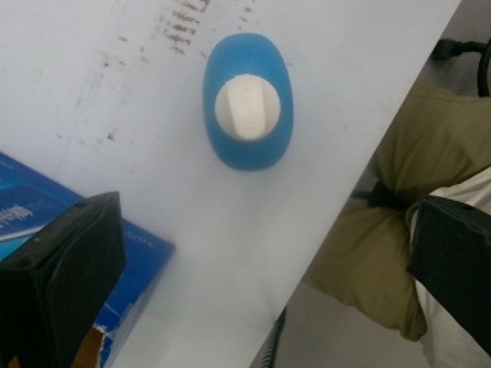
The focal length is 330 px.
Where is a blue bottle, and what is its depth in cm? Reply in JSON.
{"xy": [247, 88], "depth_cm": 16.1}
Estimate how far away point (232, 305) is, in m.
0.378
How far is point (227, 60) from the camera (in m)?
0.182
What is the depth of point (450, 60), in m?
0.906
